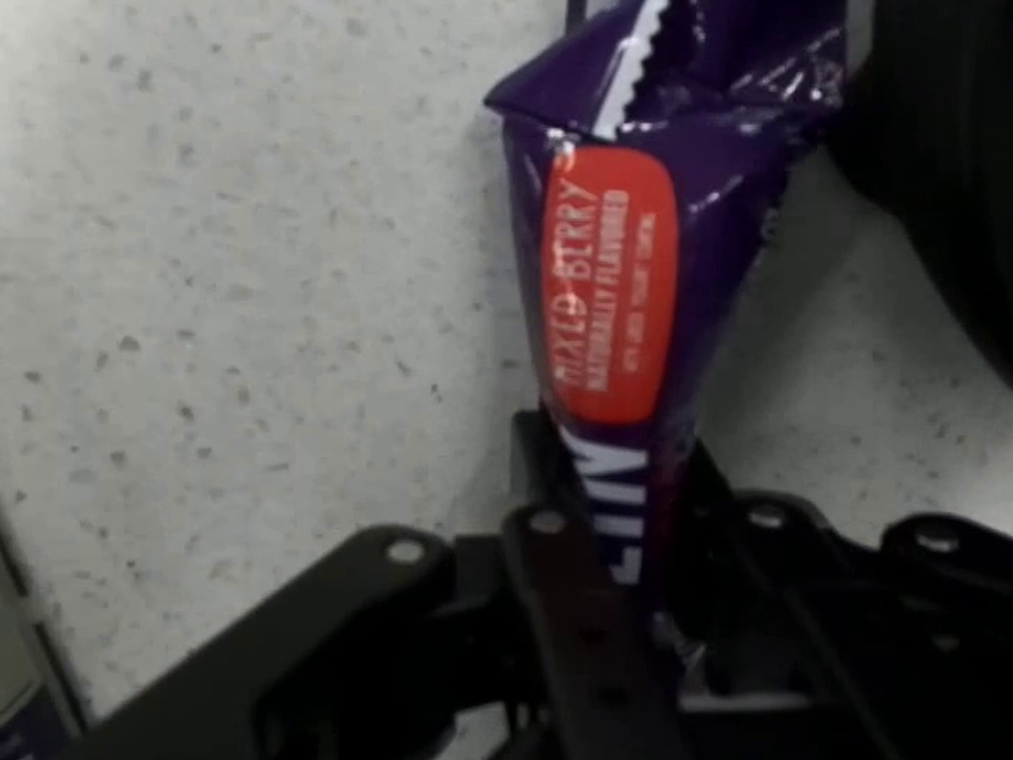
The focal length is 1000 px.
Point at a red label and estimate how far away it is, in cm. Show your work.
Location: (609, 192)
Edge pixels: (602, 421), (614, 148)
Size in pixels = sqrt((614 - 602)^2 + (421 - 148)^2) = 273 px
Actual size: about 3.6 cm
Depth = focal length * actual size / size in pixels = 1000 * 3.6 / 273 = 13.2 cm
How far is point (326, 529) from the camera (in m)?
0.177
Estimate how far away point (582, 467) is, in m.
0.140
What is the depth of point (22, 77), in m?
0.142
